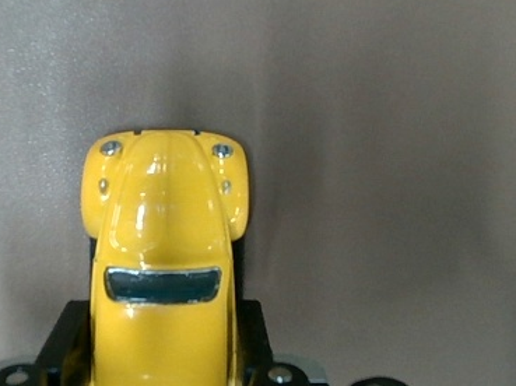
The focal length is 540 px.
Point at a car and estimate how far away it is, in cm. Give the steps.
Location: (165, 192)
Edge pixels: (91, 292), (234, 292)
Size in the image = 234 - 91 = 143 px
Actual size: about 3.7 cm
Depth = focal length * actual size / size in the image = 540 * 3.7 / 143 = 14.0 cm
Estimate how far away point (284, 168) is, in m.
0.17
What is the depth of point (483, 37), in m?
0.17
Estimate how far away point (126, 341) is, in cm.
13.5
